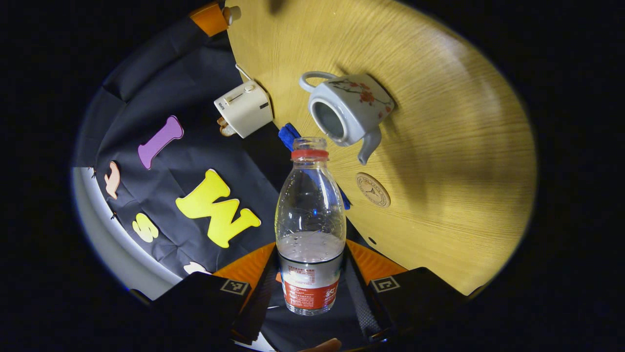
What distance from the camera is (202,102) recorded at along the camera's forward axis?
496 mm

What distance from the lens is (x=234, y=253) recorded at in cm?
62.0

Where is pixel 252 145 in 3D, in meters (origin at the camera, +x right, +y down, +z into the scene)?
(-0.249, -0.152, 0.600)

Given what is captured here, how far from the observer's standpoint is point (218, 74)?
1.285ft

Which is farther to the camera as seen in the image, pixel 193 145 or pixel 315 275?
pixel 193 145

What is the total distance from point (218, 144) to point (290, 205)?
2.008ft

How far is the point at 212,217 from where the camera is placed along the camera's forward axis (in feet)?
1.907

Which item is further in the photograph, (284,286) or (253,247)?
(253,247)

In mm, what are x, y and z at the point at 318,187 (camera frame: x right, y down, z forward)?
(5, 7, 105)

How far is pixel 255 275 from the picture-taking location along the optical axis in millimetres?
78

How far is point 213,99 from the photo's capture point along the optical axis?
525mm

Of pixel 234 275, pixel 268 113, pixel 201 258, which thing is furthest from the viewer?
pixel 201 258

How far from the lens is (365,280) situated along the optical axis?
0.069 meters

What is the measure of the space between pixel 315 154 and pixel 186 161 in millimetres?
689

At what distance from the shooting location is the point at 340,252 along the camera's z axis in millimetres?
105

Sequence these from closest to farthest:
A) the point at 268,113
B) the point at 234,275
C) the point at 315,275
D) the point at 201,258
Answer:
the point at 234,275
the point at 315,275
the point at 268,113
the point at 201,258

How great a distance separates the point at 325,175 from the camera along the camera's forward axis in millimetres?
110

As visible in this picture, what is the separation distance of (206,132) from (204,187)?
27.8cm

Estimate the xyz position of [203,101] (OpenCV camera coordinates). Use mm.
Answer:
(-499, -400, 496)

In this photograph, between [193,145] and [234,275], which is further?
[193,145]

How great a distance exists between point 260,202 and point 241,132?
329mm

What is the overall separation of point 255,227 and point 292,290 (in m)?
0.595

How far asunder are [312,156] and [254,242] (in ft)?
2.256
